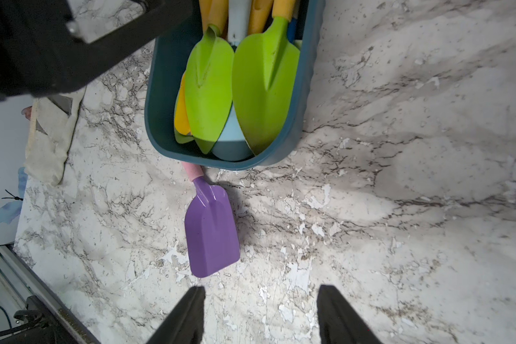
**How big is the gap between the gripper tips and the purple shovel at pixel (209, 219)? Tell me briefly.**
It measures 170 mm.

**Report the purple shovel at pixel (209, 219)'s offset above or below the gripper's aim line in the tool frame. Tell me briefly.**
Go 68 mm down.

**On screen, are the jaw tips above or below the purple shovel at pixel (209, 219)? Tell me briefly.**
In the photo, the jaw tips are below the purple shovel at pixel (209, 219).

